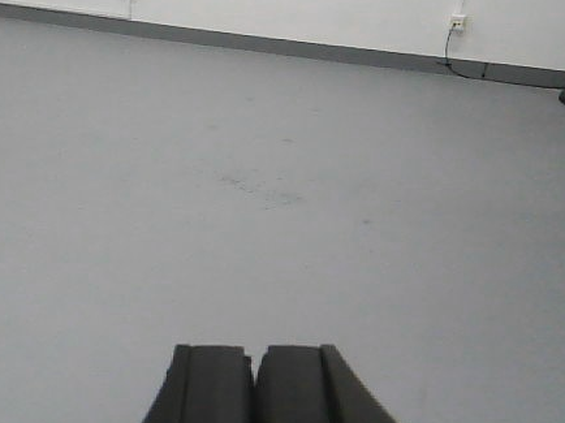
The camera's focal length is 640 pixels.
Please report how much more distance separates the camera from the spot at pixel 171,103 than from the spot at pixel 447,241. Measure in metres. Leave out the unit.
1.03

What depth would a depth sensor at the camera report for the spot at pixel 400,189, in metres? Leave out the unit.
2.38

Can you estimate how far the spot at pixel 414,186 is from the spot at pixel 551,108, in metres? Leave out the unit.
1.38

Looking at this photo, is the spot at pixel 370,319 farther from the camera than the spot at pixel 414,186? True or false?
false

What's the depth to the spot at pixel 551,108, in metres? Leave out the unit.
3.39

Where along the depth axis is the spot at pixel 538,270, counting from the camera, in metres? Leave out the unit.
1.94

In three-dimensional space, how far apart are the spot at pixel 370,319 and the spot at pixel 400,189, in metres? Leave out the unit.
0.84

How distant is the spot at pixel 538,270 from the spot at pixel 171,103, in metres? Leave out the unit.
1.86

